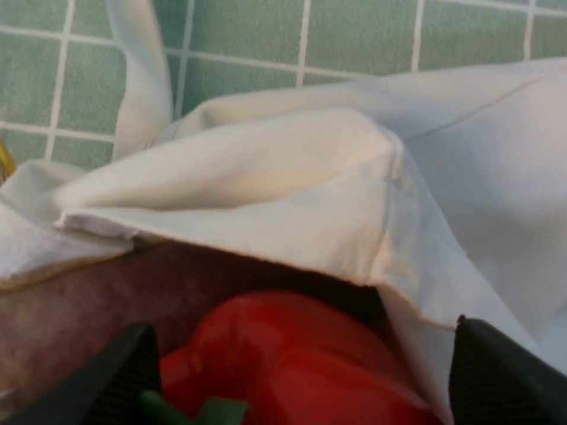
In camera coordinates, the point at (35, 247) has a depth of 5.3in.
In camera coordinates, the point at (481, 188) has a depth of 8.3in.
In camera coordinates, the point at (77, 19) has a depth of 8.3in.
In camera coordinates, the point at (523, 139) has a depth of 8.4in.
In camera coordinates, the point at (90, 28) has a depth of 8.3in.
In camera coordinates, the point at (396, 152) has a depth of 4.9in.
